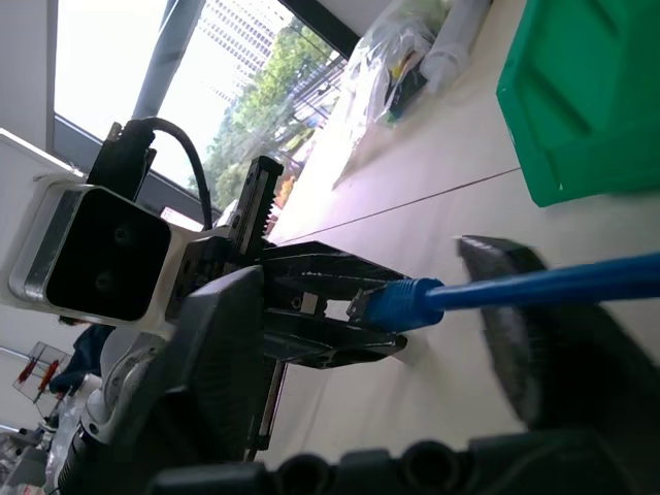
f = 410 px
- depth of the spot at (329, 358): 152 mm.
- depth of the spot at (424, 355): 250 mm.
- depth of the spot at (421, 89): 489 mm.
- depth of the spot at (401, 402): 240 mm.
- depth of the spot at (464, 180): 330 mm.
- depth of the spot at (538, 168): 212 mm.
